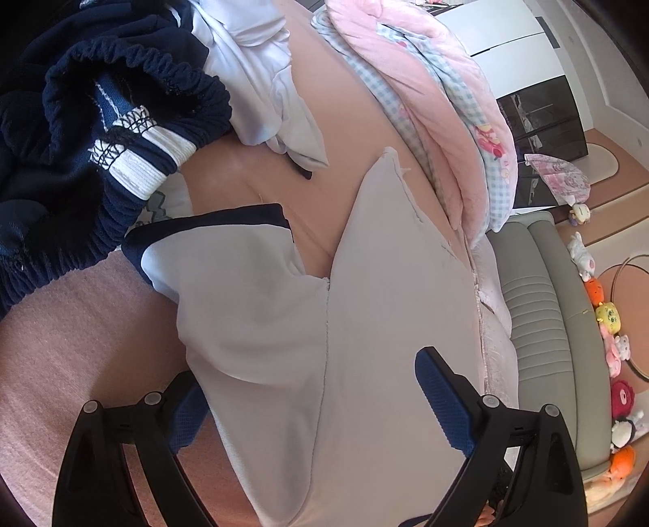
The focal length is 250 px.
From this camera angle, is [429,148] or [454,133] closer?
[454,133]

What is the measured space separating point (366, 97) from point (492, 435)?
707 millimetres

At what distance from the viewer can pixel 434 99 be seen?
19.34 inches

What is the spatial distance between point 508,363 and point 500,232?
38.30 inches

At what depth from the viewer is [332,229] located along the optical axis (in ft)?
0.68

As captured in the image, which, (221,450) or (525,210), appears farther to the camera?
(525,210)

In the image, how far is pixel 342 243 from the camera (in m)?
0.20

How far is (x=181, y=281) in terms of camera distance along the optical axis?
0.08m

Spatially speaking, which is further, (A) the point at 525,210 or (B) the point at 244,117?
(A) the point at 525,210

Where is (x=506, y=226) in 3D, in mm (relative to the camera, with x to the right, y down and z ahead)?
(1217, -338, 1289)

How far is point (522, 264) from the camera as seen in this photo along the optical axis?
1.06 metres

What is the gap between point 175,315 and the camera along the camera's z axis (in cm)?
9.7

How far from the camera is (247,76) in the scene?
121mm

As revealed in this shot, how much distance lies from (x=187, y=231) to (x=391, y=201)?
0.29m

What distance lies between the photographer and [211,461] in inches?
3.18

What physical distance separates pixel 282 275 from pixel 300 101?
176 millimetres

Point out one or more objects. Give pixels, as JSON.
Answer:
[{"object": "white navy-trimmed shirt", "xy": [284, 324]}, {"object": "pink bedspread", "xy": [81, 333]}]

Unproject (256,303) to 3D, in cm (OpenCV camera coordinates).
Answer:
(-3.0, 1.2, 11.1)
